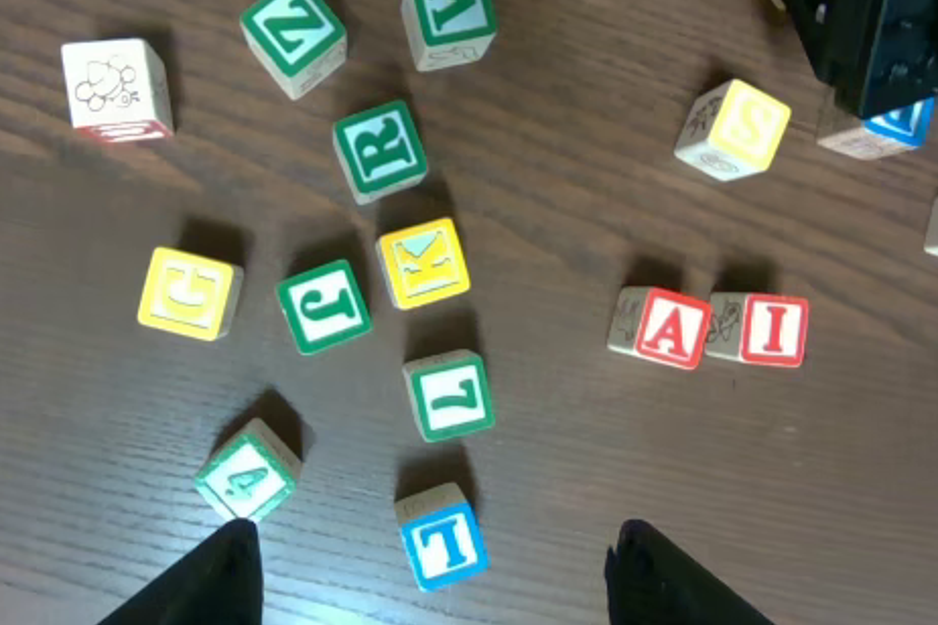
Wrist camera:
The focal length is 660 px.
gripper has to go left to reach the green block at (325, 307)? (yes/no)
Yes
Along the approach direction, how far must the gripper still advance to reach the green block at (325, 307)? Give it in cm.
About 16.1 centimetres
What is the current distance between the fingertips and the yellow block at (419, 252)? Give it in cm.
About 17.4 centimetres
